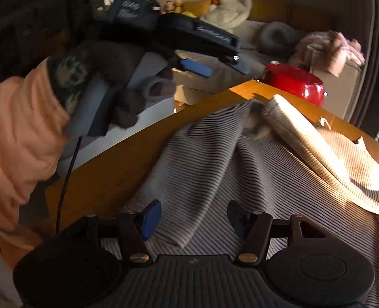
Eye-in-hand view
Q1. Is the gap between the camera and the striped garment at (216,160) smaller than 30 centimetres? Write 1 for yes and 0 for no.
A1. 1

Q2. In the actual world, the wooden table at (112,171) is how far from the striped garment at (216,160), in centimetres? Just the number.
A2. 15.3

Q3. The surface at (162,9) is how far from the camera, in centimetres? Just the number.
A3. 185.3

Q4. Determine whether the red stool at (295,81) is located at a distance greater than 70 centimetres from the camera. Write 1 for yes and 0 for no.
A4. 0

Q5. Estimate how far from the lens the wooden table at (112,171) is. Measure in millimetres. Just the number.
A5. 256

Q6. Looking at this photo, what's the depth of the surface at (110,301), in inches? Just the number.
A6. 1.3

